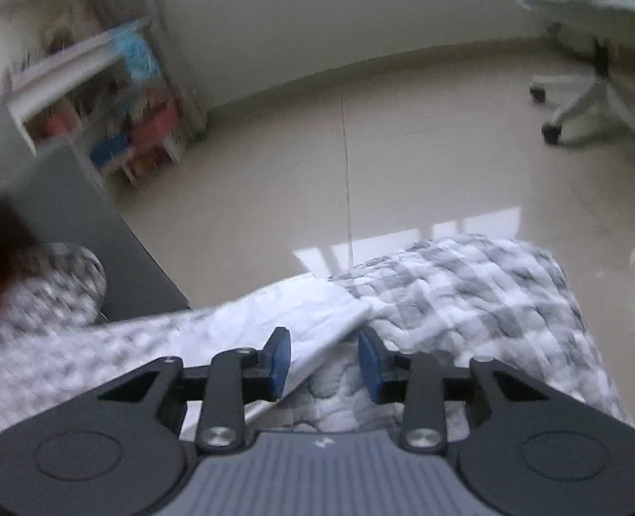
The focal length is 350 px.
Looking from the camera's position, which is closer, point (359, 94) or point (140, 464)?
point (140, 464)

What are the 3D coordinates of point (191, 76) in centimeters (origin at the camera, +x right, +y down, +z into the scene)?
(-67.9, -96.4, 159.5)

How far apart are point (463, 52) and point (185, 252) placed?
161.4 cm

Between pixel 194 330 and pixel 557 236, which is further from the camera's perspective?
pixel 557 236

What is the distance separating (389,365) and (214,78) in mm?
1897

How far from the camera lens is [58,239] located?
0.434 metres

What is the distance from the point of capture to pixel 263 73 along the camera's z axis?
5.297 ft

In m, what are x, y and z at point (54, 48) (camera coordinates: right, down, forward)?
(-1.265, -0.995, 1.075)

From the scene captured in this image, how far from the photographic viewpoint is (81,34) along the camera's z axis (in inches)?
44.14

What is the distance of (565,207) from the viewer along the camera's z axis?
0.663 meters

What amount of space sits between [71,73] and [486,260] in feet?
4.478

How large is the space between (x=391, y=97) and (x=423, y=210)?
743 millimetres

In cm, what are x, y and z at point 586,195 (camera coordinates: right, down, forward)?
(66.1, -15.1, 65.8)

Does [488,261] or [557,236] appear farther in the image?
[557,236]

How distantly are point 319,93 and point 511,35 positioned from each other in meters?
1.108

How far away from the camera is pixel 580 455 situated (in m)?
0.043

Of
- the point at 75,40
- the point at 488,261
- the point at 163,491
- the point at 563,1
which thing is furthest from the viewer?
the point at 75,40

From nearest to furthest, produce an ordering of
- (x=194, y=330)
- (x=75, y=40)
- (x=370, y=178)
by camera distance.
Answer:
(x=194, y=330)
(x=370, y=178)
(x=75, y=40)

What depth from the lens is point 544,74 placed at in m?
1.131

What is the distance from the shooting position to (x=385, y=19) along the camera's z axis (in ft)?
4.580

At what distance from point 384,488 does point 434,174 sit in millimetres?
937

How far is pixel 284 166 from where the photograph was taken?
1178 millimetres

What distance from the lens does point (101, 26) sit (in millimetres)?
1221
